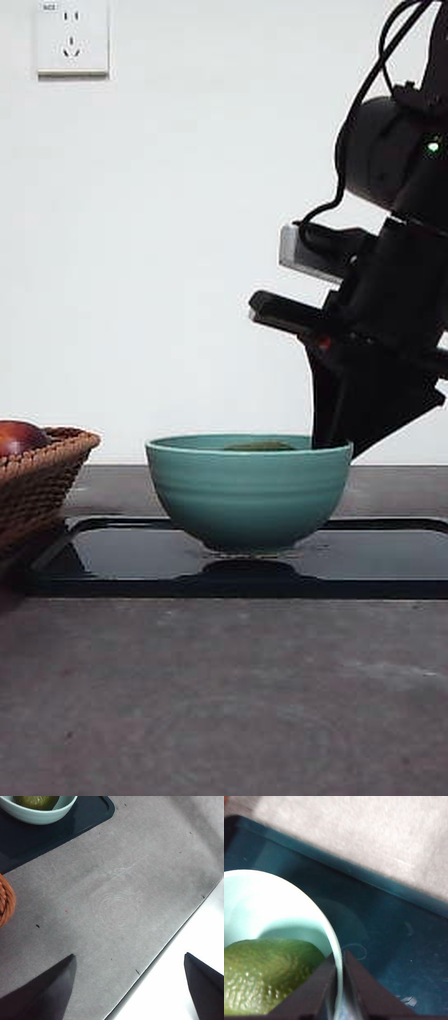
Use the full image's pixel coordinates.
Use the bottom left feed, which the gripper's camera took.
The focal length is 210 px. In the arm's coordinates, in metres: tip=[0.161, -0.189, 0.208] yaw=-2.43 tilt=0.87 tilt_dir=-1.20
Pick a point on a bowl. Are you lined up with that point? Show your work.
Bowl: at (39, 815)
Where the gripper would land if lowered vertically: (78, 989)
Offset right in the image ≈ -0.085 m
Offset up in the image ≈ 0.212 m
Image right, in the arm's axes = (cos(yaw), sin(yaw)) = (cos(-2.43), sin(-2.43)) = (-0.757, -0.653)
Image up, in the arm's axes = (-sin(yaw), cos(yaw)) = (0.653, -0.757)
Move = offset right × image right + offset up × image up = -0.085 × (-0.757, -0.653) + 0.212 × (0.653, -0.757) = (0.203, -0.105) m
Target = tip + move = (0.161, -0.189) + (0.203, -0.105) = (0.364, -0.294) m
Distance to move = √(0.203² + (-0.105)²) = 0.229 m
Lined up (within 0.02 m)? 0.229 ≥ 0.02, so no
